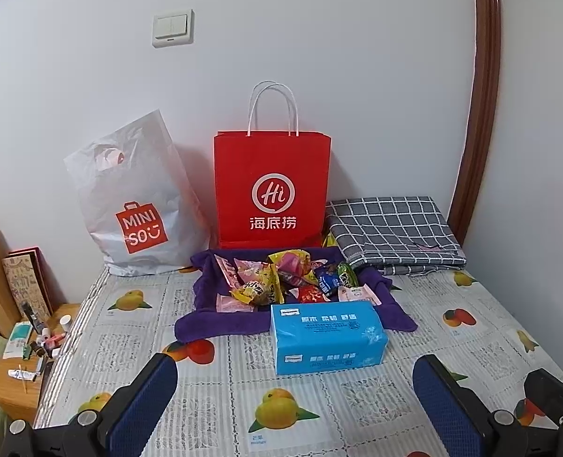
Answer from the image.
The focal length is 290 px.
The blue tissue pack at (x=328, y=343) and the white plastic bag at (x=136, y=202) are 41.5 cm apart.
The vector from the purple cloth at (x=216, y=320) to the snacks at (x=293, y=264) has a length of 17.0 cm.
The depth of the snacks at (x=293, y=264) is 50.8 cm.
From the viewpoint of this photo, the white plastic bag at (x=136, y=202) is 49.2 cm away.
